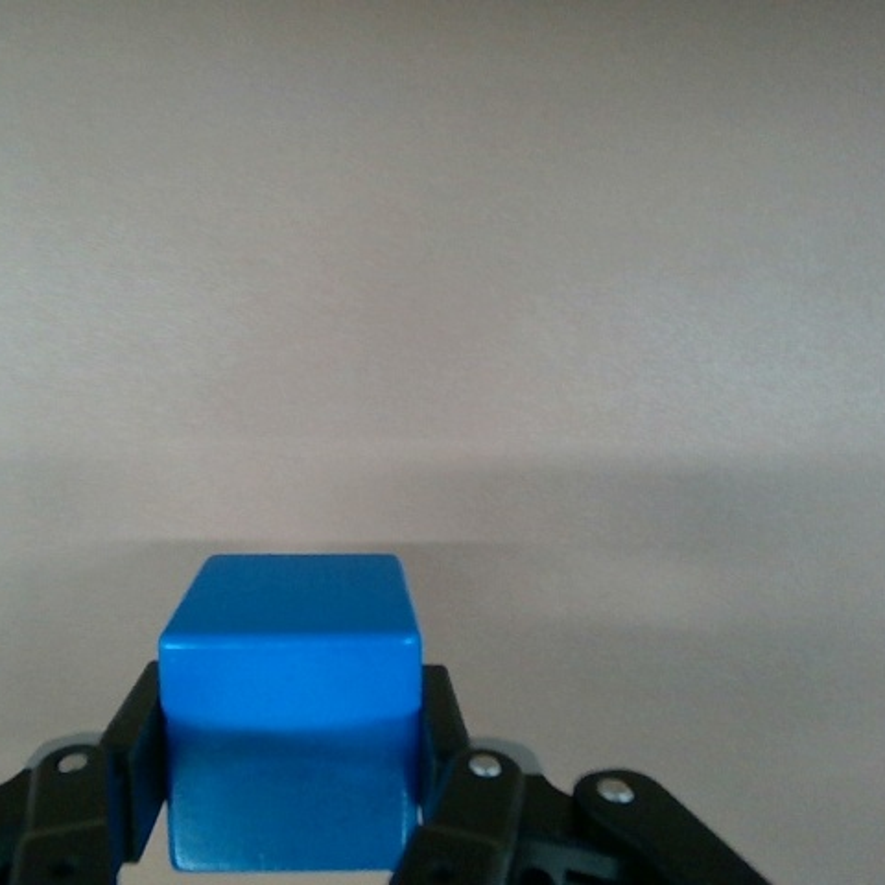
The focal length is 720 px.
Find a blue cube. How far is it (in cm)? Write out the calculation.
Position in the image: (292, 708)
Edges: (163, 713), (419, 713)
Size in the image = 419 − 163 = 256 px
Physical size ≈ 4.7 cm
Depth = focal length × physical size / size in the image = 720 × 4.7 / 256 = 13.2 cm
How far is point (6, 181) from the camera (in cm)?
23.1
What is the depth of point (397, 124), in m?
0.231
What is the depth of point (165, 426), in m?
0.235
